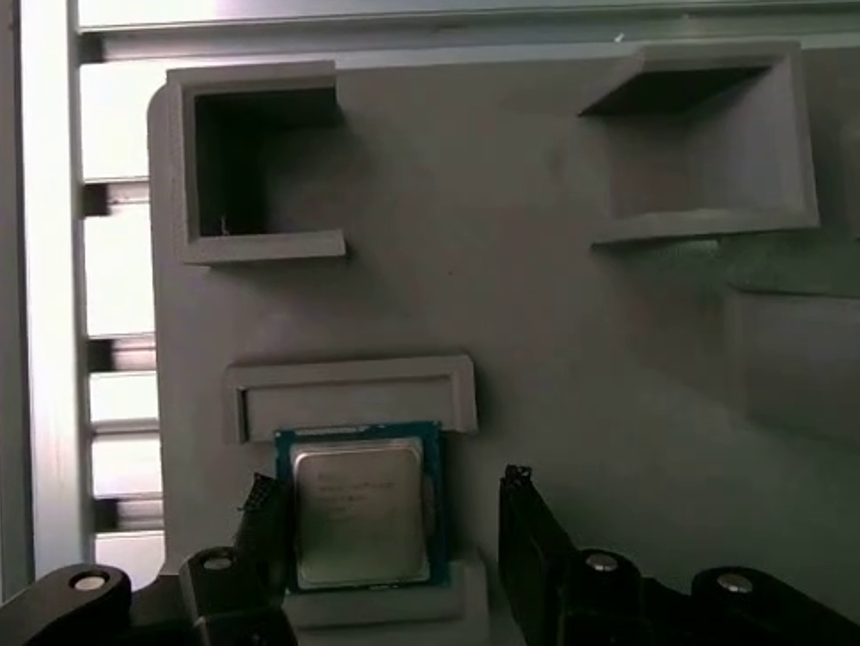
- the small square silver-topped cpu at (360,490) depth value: 157 mm
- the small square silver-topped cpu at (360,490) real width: 28 mm
